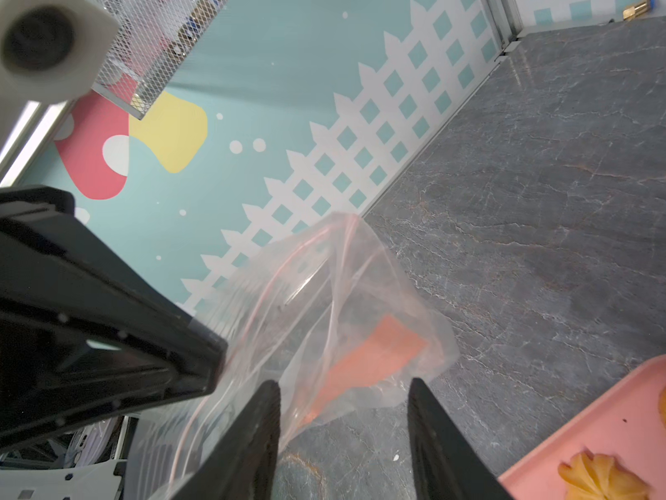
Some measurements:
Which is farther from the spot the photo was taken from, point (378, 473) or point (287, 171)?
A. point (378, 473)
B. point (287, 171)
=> B. point (287, 171)
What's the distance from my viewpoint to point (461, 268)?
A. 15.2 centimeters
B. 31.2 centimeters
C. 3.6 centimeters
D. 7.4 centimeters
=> B. 31.2 centimeters
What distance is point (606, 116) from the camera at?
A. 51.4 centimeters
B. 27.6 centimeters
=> B. 27.6 centimeters
